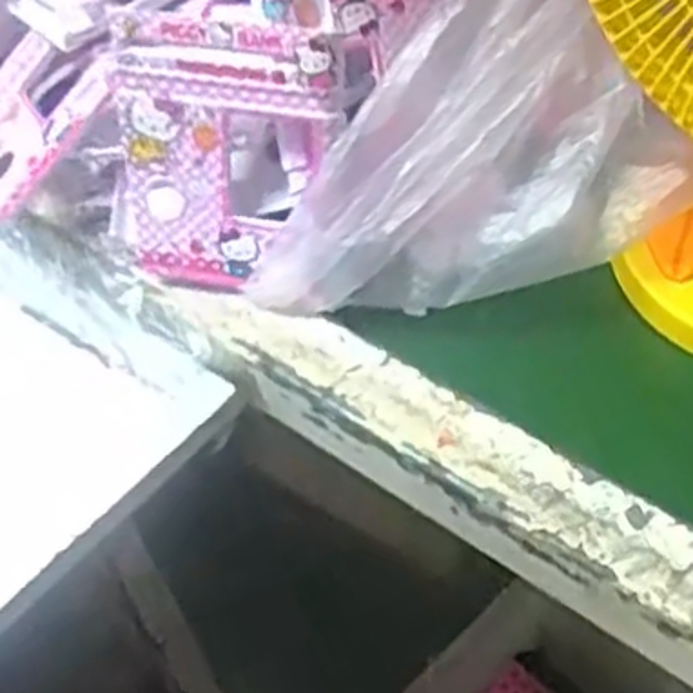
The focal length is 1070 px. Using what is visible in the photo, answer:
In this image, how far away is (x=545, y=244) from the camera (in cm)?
54.8

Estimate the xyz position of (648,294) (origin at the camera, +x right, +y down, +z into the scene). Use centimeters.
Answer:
(16.0, -2.7, 55.4)

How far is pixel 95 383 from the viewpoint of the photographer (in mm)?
591

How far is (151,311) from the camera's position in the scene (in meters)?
0.606

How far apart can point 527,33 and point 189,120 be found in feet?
0.587

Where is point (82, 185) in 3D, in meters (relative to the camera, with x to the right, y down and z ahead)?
(-0.152, -0.095, 0.651)

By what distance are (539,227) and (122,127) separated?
0.225 m

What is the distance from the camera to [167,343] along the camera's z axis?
592 millimetres

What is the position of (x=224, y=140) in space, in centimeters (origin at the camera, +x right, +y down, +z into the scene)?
(-6.2, -10.7, 56.3)

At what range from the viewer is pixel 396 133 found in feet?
1.762

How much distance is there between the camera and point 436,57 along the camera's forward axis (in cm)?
53.2

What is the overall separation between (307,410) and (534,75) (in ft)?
0.683

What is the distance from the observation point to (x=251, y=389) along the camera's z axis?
579 mm

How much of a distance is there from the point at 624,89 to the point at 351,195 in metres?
0.152

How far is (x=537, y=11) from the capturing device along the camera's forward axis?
0.527 metres

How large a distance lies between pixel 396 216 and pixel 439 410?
0.101 m

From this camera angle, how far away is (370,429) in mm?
537

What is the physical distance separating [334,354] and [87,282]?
16.1 centimetres
